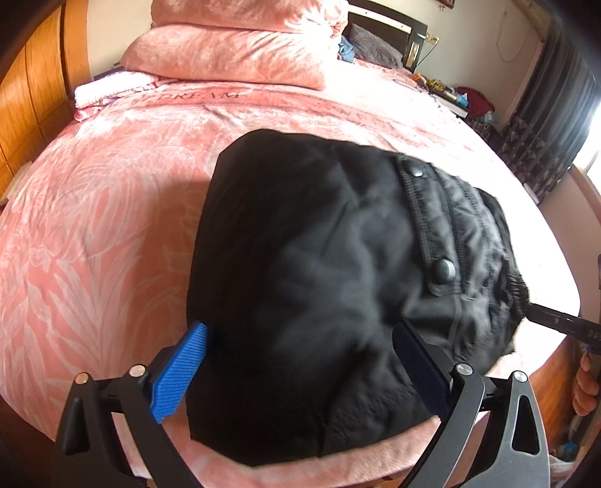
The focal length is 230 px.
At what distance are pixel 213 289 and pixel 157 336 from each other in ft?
0.26

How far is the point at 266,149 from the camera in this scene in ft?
0.53

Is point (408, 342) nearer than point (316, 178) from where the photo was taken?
Yes

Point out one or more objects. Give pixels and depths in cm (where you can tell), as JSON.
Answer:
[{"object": "snap pocket", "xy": [432, 225], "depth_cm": 14.4}, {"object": "pink bed", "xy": [94, 225]}, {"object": "pants", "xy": [319, 282], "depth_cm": 11.7}]

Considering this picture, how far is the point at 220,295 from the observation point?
0.406 feet

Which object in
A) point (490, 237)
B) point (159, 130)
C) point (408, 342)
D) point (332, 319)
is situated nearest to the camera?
point (408, 342)

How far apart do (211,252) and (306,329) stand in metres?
0.08

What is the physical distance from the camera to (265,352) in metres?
0.10

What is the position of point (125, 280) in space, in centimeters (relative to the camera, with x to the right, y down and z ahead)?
(-15.9, 2.3, 16.5)

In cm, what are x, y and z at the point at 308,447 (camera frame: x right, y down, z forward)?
(0.4, 9.2, 8.2)

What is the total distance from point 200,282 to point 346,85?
0.78 m

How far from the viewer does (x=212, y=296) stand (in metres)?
0.12

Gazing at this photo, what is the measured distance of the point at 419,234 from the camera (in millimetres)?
141

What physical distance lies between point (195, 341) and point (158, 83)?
2.362 ft

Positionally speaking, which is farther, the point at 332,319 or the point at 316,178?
the point at 316,178

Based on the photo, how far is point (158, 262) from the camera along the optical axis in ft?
0.59

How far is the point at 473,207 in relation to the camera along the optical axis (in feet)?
0.54

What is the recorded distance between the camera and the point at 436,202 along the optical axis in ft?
0.50
